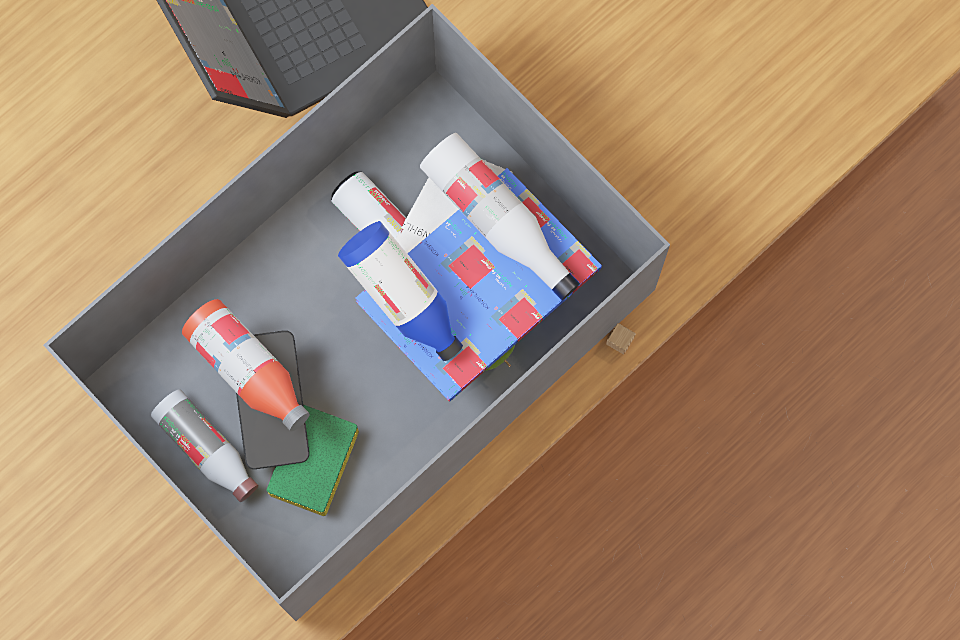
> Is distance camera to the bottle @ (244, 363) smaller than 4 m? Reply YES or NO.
YES
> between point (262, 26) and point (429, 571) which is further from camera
Point (429, 571)
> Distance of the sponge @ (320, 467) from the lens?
About 2.59 m
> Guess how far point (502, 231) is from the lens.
About 2.52 m
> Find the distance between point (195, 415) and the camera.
About 2.60 m
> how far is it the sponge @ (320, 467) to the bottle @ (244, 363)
About 0.18 m
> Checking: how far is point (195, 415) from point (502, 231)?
About 0.44 m
